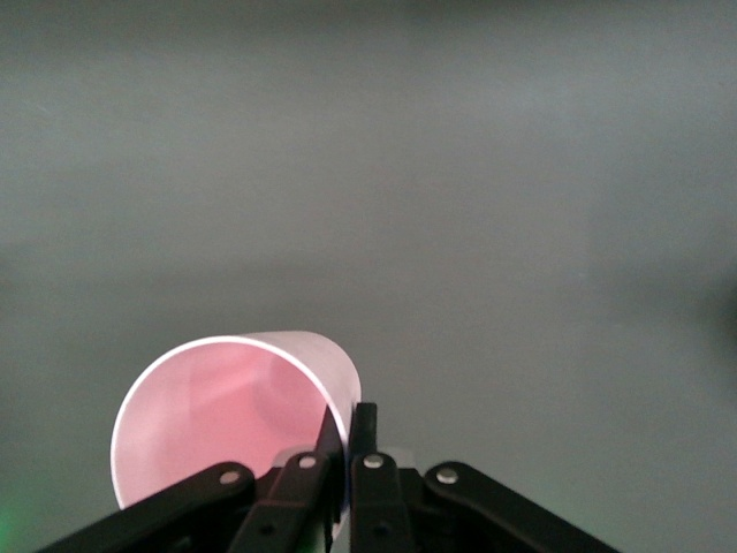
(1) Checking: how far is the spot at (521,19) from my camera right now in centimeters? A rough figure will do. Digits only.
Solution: 47
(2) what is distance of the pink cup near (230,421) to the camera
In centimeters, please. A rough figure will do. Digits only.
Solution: 22
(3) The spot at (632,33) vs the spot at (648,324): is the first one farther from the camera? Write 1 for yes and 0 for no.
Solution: 0
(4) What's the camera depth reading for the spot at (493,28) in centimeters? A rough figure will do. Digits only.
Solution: 48
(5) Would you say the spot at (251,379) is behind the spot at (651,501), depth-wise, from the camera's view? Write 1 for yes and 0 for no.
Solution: 0
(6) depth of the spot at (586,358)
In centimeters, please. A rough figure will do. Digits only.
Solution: 59
